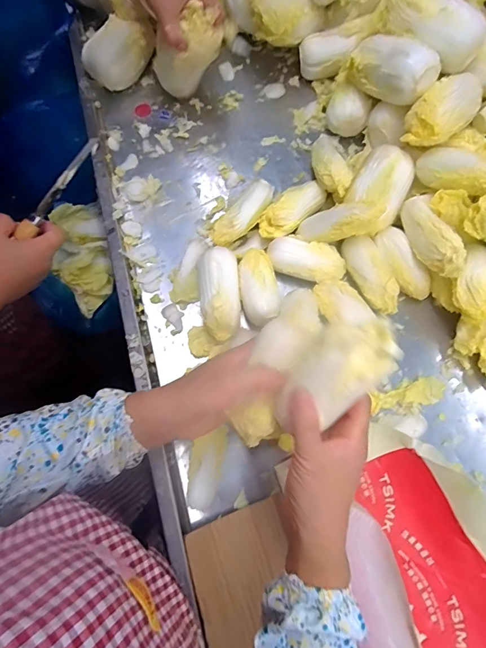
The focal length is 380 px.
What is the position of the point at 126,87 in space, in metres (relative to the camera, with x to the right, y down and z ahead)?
(-0.206, -0.419, 0.664)

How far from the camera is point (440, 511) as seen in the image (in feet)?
1.380

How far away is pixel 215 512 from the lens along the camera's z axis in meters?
0.452

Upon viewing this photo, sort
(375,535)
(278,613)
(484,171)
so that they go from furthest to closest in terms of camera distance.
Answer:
(484,171) > (375,535) > (278,613)

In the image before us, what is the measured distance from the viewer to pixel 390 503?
449 mm

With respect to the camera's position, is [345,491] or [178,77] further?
[178,77]

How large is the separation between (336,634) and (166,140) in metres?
0.672

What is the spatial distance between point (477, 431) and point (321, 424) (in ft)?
1.029

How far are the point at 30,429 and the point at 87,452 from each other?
6.0 cm

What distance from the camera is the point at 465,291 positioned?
465 millimetres

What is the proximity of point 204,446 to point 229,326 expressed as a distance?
155mm

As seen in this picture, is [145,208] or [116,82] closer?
[145,208]

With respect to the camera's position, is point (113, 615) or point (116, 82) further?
point (116, 82)

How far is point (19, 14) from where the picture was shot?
0.806 metres

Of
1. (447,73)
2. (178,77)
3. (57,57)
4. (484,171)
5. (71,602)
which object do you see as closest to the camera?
(71,602)

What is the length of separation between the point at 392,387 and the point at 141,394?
1.100 ft

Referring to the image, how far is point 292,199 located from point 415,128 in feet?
0.613

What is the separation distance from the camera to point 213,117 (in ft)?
2.143

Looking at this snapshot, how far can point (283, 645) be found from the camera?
0.276 metres

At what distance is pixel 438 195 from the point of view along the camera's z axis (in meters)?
0.506

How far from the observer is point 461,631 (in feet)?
1.369

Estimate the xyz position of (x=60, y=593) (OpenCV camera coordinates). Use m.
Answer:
(-0.101, 0.149, 0.208)

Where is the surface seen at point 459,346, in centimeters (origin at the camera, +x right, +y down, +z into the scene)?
(28.8, 3.0, 50.0)
